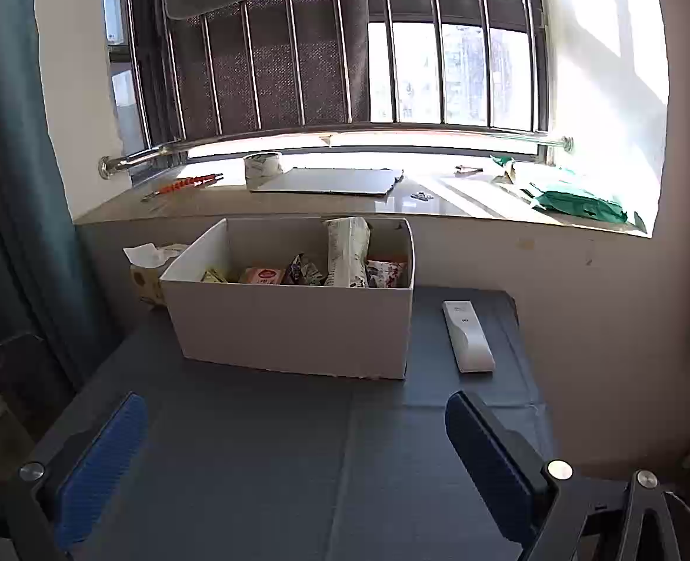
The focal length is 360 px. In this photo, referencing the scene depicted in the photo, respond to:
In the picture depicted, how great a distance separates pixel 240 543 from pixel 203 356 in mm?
253

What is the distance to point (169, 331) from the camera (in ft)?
1.600

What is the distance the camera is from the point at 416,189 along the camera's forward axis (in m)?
0.665

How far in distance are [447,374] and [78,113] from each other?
0.953 metres

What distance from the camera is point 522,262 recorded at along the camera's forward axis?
1.802ft

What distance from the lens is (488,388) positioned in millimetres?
383

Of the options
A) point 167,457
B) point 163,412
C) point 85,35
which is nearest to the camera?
point 167,457

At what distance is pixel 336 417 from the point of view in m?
0.358

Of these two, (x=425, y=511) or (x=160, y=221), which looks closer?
(x=425, y=511)

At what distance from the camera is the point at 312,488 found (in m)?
0.283

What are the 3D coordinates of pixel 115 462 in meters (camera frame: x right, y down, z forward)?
(-0.061, 0.051, 0.075)

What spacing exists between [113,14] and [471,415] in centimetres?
124.9

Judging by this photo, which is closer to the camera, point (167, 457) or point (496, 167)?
point (167, 457)

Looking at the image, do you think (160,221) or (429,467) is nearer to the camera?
(429,467)

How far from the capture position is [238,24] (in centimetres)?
78.5

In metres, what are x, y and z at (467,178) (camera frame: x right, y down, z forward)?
(0.280, -0.226, 0.756)

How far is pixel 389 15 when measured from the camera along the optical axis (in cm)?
73.3

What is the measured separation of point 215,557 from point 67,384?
75.8 cm

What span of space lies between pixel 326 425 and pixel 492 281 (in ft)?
1.234

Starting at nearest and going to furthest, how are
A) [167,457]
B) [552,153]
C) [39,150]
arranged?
[167,457] < [39,150] < [552,153]

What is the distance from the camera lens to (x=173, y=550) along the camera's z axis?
0.699 ft

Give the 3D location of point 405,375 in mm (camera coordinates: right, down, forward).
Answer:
(72, 110, 408)

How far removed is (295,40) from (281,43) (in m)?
0.040
